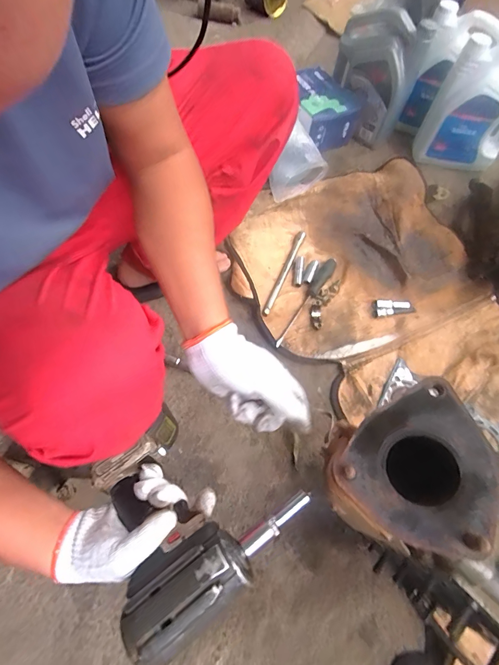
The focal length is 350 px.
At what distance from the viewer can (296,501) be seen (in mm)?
342

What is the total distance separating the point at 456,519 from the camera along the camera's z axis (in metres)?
0.25

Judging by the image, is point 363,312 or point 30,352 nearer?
point 30,352

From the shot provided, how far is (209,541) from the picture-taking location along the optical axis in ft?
1.05

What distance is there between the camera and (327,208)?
913 mm

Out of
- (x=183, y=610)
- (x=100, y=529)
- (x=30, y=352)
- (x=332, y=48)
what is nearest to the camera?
(x=30, y=352)

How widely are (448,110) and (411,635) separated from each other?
1.16 m

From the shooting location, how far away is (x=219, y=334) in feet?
1.24

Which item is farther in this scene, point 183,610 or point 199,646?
point 199,646

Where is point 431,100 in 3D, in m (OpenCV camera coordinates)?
(0.521, -0.667, 0.992)

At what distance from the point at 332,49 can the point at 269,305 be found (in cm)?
125.6

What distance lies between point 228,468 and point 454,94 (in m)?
1.08

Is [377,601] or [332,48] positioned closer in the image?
[377,601]

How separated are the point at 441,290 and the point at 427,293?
3.7 centimetres

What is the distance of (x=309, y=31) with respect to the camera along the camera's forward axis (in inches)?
54.11

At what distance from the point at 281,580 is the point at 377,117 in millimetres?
1169

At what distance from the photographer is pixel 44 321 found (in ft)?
0.89

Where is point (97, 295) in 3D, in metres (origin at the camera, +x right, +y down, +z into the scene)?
(-0.137, -0.034, 0.311)

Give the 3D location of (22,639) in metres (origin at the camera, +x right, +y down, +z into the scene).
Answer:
(-0.334, 0.452, 0.509)

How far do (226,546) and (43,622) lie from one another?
42.6 cm

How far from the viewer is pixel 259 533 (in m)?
0.33

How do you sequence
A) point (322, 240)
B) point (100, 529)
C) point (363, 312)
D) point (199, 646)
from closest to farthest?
1. point (100, 529)
2. point (199, 646)
3. point (363, 312)
4. point (322, 240)

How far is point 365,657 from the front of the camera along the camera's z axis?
521 millimetres
